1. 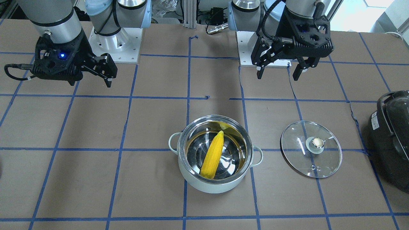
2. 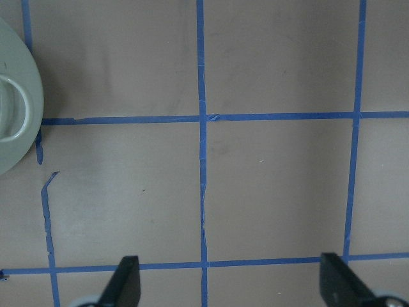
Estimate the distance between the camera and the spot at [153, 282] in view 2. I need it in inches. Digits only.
19.3
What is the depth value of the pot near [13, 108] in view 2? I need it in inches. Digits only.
13.1
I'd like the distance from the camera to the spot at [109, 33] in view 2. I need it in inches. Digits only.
16.3
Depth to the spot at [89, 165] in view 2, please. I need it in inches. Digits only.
17.6
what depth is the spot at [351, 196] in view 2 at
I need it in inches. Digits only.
18.8
